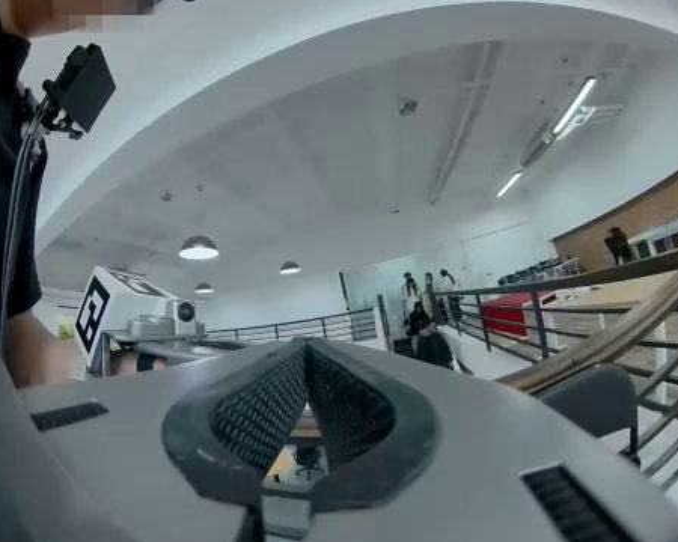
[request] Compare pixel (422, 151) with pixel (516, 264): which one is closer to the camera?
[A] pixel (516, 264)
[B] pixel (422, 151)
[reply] B
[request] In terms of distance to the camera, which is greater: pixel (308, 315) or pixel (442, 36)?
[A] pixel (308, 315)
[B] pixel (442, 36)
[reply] A
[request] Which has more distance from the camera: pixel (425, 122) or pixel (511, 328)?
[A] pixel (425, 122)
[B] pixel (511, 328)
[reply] A
